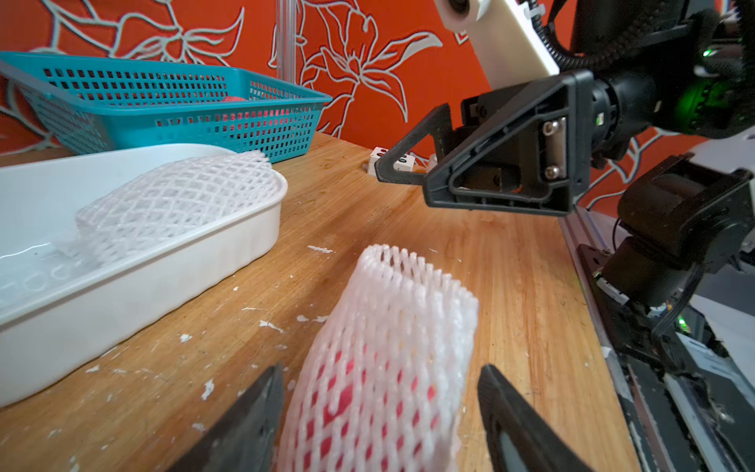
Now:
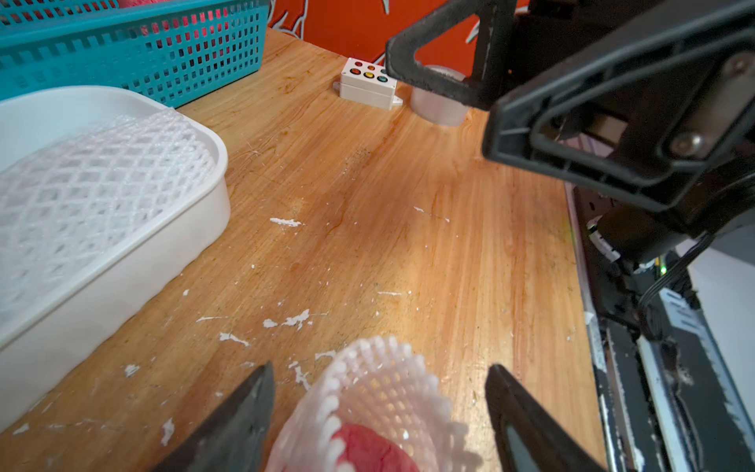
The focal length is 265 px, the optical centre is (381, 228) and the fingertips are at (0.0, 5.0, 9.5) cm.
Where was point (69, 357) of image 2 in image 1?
[139, 317]
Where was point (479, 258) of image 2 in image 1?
[490, 291]
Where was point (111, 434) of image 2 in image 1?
[161, 383]
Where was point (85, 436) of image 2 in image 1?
[140, 382]
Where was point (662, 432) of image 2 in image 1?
[709, 470]
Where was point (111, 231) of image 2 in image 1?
[185, 222]
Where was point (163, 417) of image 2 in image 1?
[206, 377]
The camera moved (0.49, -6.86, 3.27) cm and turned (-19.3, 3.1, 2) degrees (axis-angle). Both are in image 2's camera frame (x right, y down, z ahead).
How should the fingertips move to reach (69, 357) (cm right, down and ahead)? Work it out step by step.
Same point in image 1: (139, 317)
Lens distortion: small
Corrected for the turn = (139, 317) rotated by (19.3, -3.1, -2) degrees = (129, 235)
Disparity in y = 235 - 357 = -122 px
Pixels from centre = 235 - 228 = 7 px
Depth = (focal length · move down - pixels from centre · move ahead) / disparity = (265 · (-6.86) - 7 · 3.27) / (-122) = (-1817.9 - 22.89) / (-122) = -1840.79 / (-122) = 15.1 cm
Right of the camera ≈ -17.9 cm
Down from the camera ≈ 6.9 cm
Offset = (right, down, depth) - fingertips = (-17.9, 6.9, 15.1) - (0.0, 5.0, 9.5) = (-17.9, 1.9, 5.6) cm
If I closed now, would that point be between the fingertips? no
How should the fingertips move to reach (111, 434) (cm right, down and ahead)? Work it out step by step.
Same point in image 1: (161, 383)
Lens distortion: small
Corrected for the turn = (161, 383) rotated by (19.3, -3.1, -2) degrees = (170, 290)
Disparity in y = 290 - 434 = -144 px
Pixels from centre = 290 - 228 = 62 px
Depth = (focal length · move down - pixels from centre · move ahead) / disparity = (265 · (-6.86) - 62 · 3.27) / (-144) = (-1817.9 - 202.74) / (-144) = -2020.64 / (-144) = 14.0 cm
Right of the camera ≈ -14.4 cm
Down from the camera ≈ 10.2 cm
Offset = (right, down, depth) - fingertips = (-14.4, 10.2, 14.0) - (0.0, 5.0, 9.5) = (-14.4, 5.2, 4.5) cm
If I closed now, would that point be between the fingertips? no
